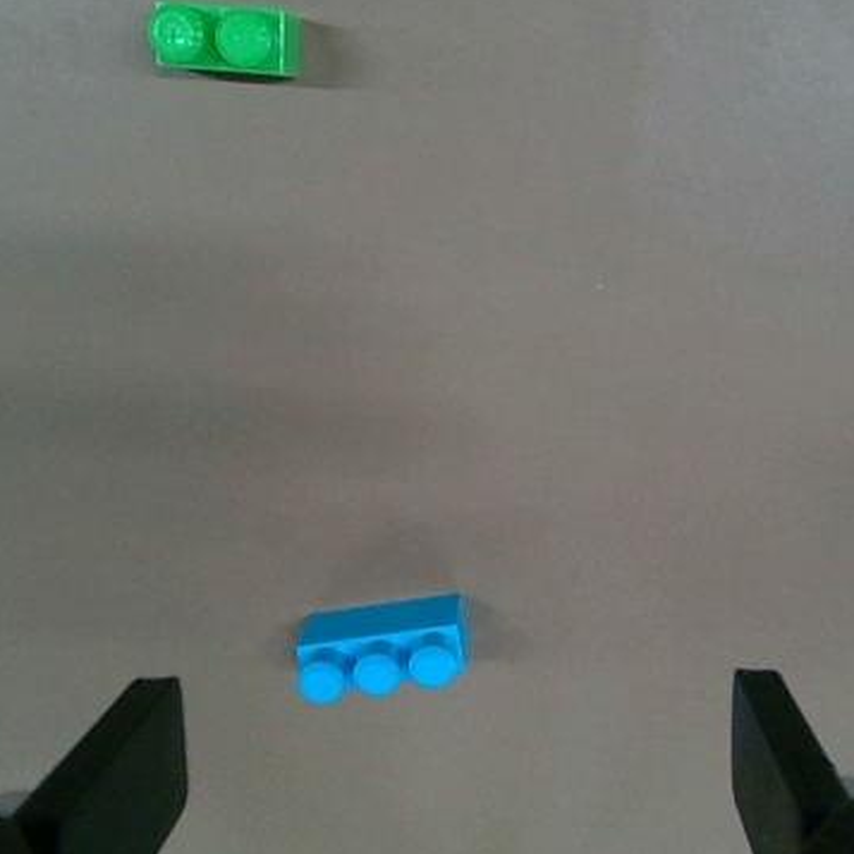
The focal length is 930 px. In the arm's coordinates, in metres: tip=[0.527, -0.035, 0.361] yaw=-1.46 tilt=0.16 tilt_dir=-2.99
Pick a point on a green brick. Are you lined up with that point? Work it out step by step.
Green brick: pixel (197, 37)
Going straight down, the gripper lands at: (498, 290)
Offset right in the picture: about -0.140 m
Offset up in the picture: about 0.137 m
Picture right, in the arm's axes = (cos(yaw), sin(yaw)) = (cos(-1.46), sin(-1.46)) = (0.111, -0.994)
Picture up, in the arm's axes = (-sin(yaw), cos(yaw)) = (0.994, 0.111)
Move = offset right * picture right + offset up * picture up = -0.140 * (0.111, -0.994) + 0.137 * (0.994, 0.111) = (0.121, 0.154) m
New position = tip + move = (0.527, -0.035) + (0.121, 0.154) = (0.648, 0.119) m
Distance to move = sqrt(0.121^2 + 0.154^2) = 0.196 m
Lined up (within 0.02 m)? 0.196 >= 0.02, so no
